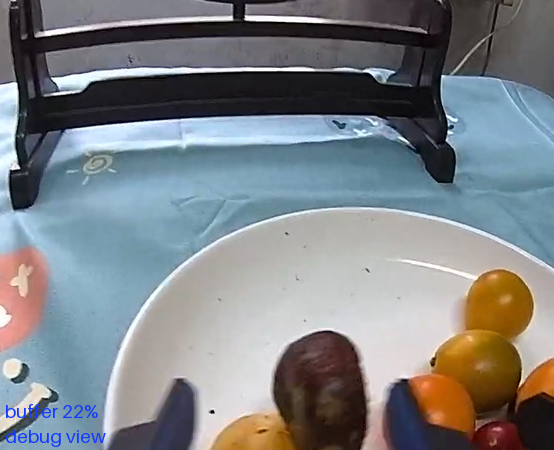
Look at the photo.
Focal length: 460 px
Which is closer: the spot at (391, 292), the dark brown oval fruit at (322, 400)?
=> the dark brown oval fruit at (322, 400)
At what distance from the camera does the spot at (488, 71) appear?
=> about 1.041 metres
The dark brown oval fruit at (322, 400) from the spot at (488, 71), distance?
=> about 1.153 metres
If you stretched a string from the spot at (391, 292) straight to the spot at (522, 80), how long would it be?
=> about 1.095 metres
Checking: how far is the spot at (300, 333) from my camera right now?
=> about 0.225 metres
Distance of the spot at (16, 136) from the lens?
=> about 0.305 metres
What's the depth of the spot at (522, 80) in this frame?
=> about 1.071 metres
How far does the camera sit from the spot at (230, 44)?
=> about 0.962 metres
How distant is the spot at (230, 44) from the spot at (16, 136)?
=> about 0.741 metres
